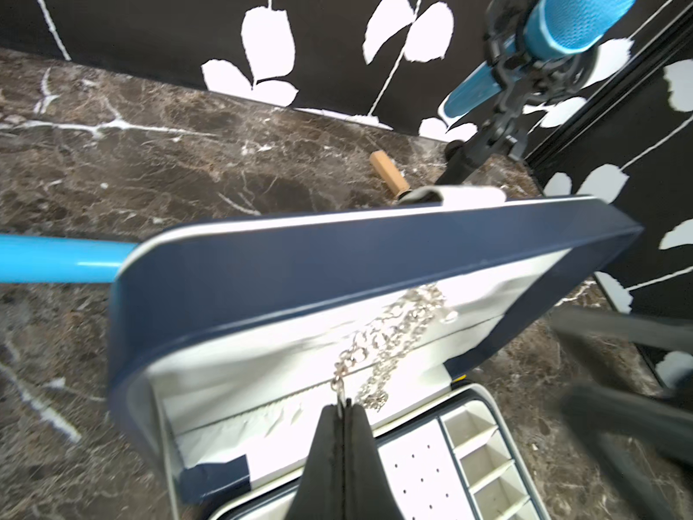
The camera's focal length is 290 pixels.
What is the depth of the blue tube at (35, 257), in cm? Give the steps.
Real span ≈ 3.2 cm
Opposite edges: (35, 237), (35, 282)
Span in pixels = 282 − 237 = 45 px
Depth = focal length × real span ÷ span in pixels = 290 × 3.2 ÷ 45 = 20.6 cm
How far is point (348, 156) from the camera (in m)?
0.451
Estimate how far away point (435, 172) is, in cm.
51.8
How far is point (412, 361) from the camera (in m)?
0.205
